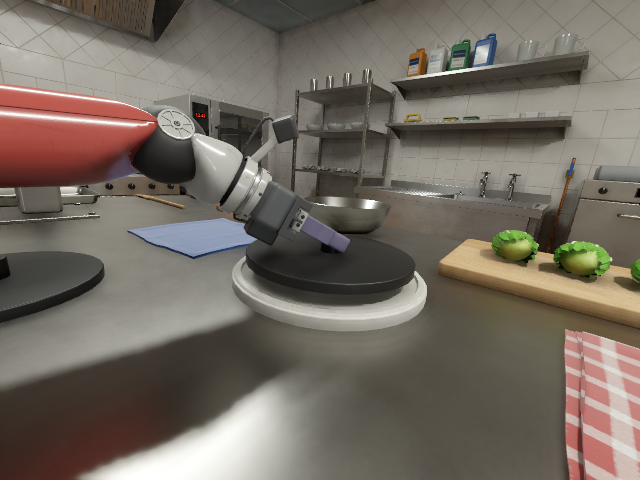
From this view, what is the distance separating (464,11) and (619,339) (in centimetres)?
266.4

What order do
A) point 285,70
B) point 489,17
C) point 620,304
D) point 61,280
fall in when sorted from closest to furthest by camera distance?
1. point 61,280
2. point 620,304
3. point 489,17
4. point 285,70

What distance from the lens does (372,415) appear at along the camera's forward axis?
18.7 centimetres

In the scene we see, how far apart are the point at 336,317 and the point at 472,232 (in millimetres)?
1716

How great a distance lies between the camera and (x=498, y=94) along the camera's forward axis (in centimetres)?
204.8

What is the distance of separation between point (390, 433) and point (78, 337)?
10.26 inches

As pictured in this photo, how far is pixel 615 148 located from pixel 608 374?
2.230 metres

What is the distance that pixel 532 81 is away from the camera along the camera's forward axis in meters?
1.915

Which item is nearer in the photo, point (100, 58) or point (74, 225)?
point (74, 225)

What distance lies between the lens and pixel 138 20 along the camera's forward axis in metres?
2.247

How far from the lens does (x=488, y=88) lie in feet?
6.830

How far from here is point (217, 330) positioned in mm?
267

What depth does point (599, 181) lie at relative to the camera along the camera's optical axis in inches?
52.59

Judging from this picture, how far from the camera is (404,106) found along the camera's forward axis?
2504mm

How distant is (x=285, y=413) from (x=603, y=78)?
253.5cm

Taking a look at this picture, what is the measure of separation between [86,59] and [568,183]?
3.561 m

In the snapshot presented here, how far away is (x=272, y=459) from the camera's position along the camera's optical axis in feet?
0.507

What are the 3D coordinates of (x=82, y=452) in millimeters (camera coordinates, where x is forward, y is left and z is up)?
(151, 126, -113)

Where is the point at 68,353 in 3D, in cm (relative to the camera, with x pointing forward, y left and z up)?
(22.2, 19.7, -8.9)

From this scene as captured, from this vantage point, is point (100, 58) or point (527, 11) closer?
point (527, 11)

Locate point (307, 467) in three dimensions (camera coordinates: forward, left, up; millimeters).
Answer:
(152, 7, -122)

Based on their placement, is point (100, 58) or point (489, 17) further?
point (100, 58)

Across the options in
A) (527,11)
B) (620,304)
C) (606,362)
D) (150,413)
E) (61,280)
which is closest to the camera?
(150,413)
